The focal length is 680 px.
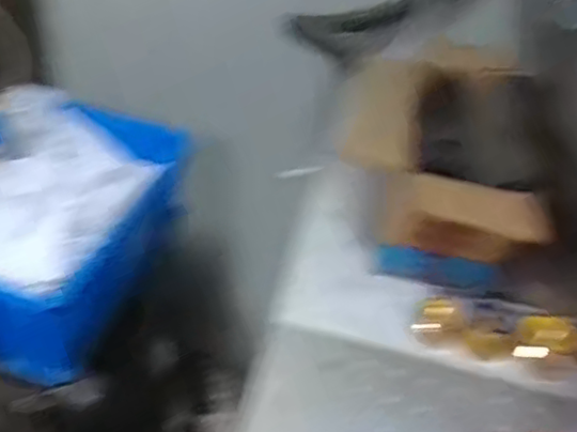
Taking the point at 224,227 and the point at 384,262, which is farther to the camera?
the point at 224,227

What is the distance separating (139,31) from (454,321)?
0.84 meters

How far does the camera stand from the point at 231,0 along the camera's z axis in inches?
42.82

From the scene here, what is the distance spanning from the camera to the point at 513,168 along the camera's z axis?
592 mm

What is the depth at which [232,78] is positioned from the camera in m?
1.12

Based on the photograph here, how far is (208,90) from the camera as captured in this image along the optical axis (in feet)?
3.77

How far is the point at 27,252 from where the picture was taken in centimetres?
81.6

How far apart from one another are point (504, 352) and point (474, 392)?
49mm

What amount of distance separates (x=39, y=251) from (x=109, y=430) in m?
0.45

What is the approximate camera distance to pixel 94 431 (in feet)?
3.66

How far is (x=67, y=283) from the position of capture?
0.68 metres

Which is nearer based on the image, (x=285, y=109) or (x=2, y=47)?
(x=2, y=47)

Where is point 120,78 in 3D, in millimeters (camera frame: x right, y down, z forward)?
(-302, -246, 1208)

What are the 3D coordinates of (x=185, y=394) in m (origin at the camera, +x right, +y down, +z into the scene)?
(-0.181, 0.313, 1.177)

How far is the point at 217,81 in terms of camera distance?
3.732ft

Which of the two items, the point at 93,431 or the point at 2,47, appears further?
the point at 93,431

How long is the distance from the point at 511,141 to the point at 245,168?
24.35 inches

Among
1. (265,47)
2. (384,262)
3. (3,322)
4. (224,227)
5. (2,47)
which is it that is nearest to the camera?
(384,262)

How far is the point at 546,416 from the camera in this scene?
0.50 m

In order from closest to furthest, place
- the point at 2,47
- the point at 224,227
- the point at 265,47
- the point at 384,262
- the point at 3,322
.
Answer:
1. the point at 384,262
2. the point at 3,322
3. the point at 2,47
4. the point at 265,47
5. the point at 224,227

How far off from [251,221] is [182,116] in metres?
0.22

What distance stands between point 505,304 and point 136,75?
83.9 cm

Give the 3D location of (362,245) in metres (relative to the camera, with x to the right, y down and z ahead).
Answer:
(0.065, 0.026, 0.604)
